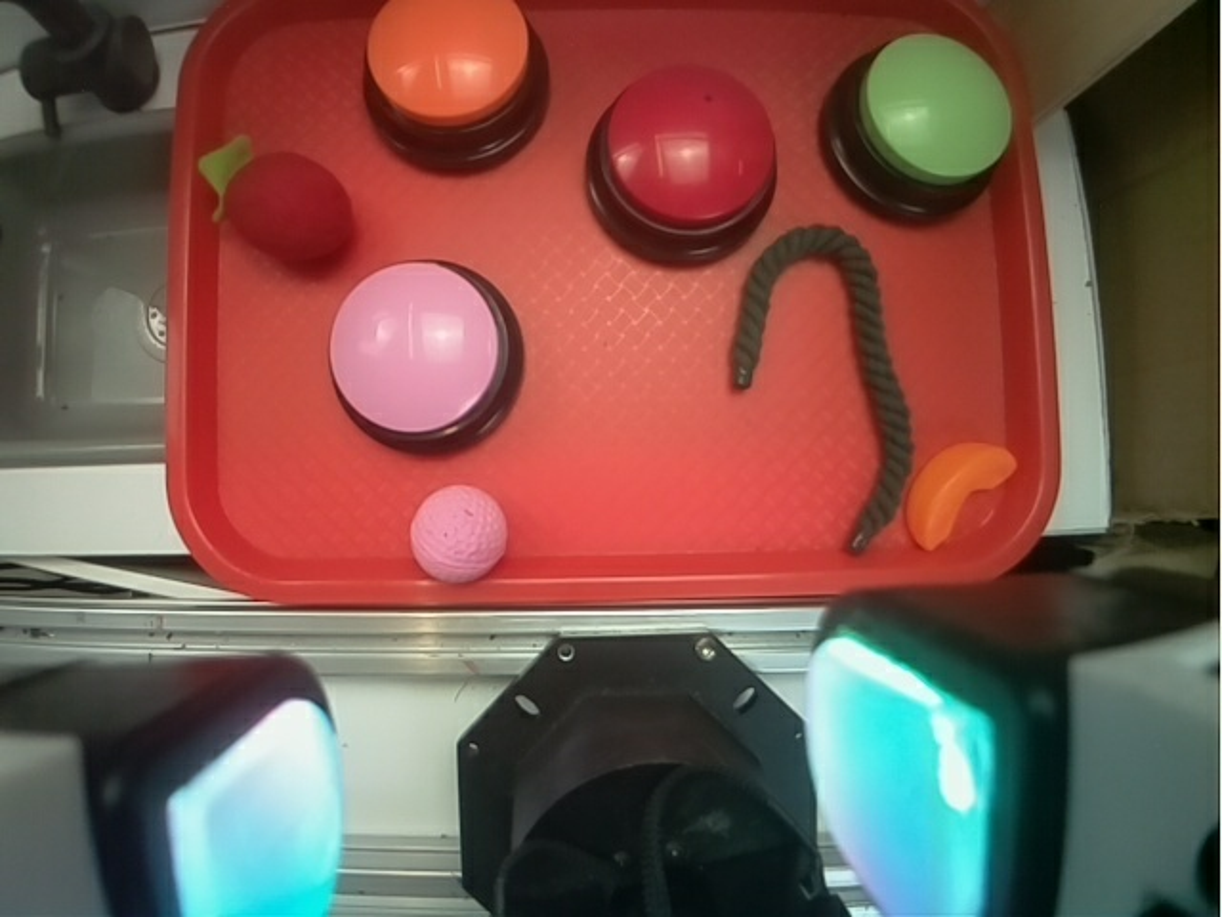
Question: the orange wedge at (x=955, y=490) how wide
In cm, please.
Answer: The orange wedge at (x=955, y=490): about 2.5 cm.

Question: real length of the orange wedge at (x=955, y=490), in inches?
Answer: Estimated 2.3 in.

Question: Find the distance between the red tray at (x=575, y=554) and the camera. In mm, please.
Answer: Its depth is about 293 mm.

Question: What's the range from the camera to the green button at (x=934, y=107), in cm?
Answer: It's about 26.7 cm away.

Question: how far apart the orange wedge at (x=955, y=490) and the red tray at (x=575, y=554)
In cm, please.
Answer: Just about 18.0 cm.

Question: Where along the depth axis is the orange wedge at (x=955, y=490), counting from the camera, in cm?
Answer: Roughly 28.8 cm from the viewpoint.

